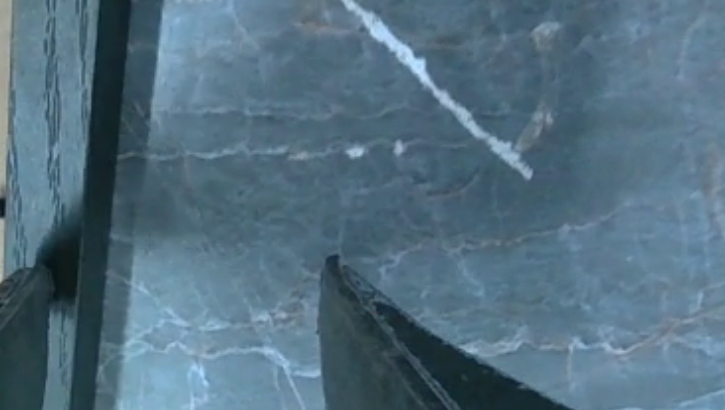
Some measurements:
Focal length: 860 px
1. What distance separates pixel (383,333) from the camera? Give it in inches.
roughly 4.3 inches
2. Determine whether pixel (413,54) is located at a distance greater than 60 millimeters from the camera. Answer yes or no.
yes
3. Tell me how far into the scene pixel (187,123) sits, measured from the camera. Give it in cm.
roughly 14.7 centimeters
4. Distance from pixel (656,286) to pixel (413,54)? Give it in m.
roughly 0.056 meters
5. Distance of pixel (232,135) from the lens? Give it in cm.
roughly 14.7 centimeters
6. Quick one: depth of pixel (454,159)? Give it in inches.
roughly 5.8 inches
